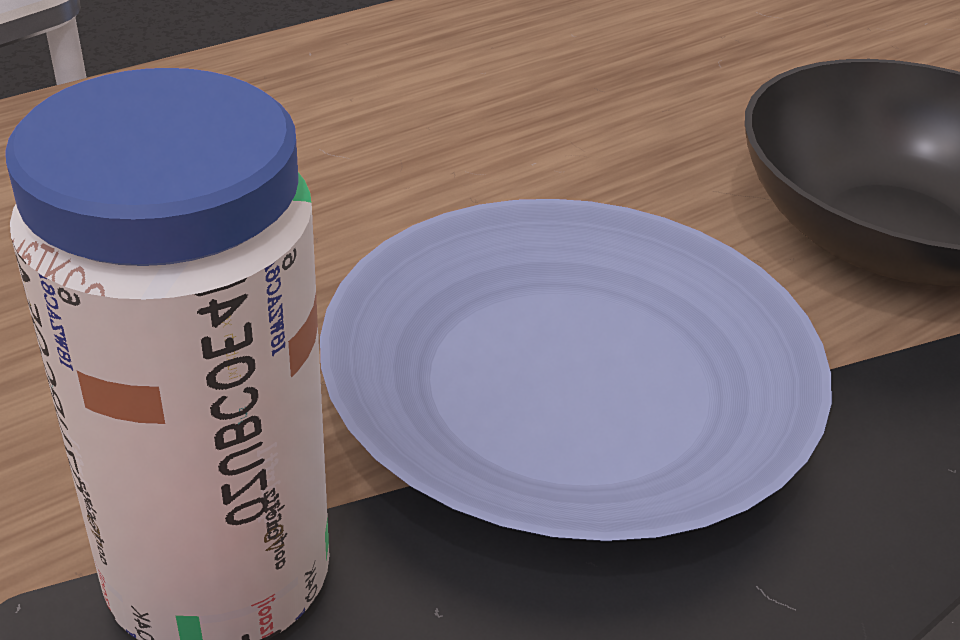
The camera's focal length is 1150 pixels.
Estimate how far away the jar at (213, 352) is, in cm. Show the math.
Actual size ≈ 6.3 cm
Opposite edges: (44, 364), (318, 346)
Apparent size = √((318 - 44)² + (364 - 346)²) = 275 px
Depth = focal length · actual size / apparent size = 1150 · 6.3 / 275 = 26.3 cm
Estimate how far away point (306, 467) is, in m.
0.296
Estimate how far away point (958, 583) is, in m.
0.355
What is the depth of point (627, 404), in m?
0.403
